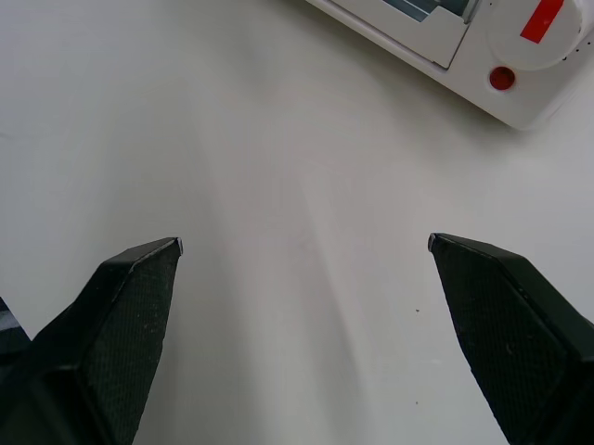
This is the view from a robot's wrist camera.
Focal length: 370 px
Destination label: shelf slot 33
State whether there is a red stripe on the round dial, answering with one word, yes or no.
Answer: Yes
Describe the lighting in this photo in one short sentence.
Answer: The lighting is dim and soft, with faint shadows across the surface.
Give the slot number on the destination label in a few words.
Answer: Slot 33
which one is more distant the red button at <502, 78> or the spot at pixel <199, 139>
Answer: spot at pixel <199, 139>
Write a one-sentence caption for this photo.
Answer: Two dark gripper fingers hover over a pale surface, with part of a white device with a round dial at the top right.
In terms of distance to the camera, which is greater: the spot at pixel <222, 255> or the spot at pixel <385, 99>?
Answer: spot at pixel <385, 99>
